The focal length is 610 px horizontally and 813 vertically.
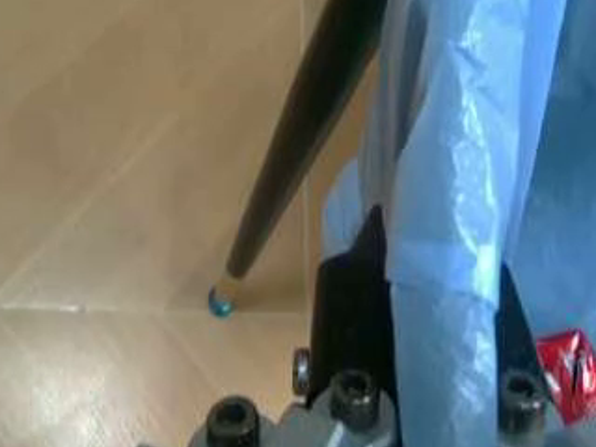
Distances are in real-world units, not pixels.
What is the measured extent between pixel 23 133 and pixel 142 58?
17.6cm

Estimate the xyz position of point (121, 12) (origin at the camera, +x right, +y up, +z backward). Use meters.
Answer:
(-0.249, 0.229, -0.907)

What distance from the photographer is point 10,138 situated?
2.716 ft

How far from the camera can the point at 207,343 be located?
2.689ft

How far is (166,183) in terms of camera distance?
2.823 feet

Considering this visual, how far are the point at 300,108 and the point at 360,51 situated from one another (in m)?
0.09

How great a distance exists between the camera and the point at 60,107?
852mm

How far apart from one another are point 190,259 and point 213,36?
26.5 cm

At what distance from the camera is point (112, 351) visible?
31.13 inches

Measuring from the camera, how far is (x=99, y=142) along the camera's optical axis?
0.85 m

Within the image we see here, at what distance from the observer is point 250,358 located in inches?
32.58

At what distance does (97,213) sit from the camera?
829 mm

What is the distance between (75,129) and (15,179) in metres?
0.09

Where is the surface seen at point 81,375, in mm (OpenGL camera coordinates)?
(-265, -142, -776)

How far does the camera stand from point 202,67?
3.003ft

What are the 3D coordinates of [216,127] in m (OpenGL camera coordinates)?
(-0.112, 0.105, -0.897)

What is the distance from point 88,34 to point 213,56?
0.17m

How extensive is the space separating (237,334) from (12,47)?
1.380 ft
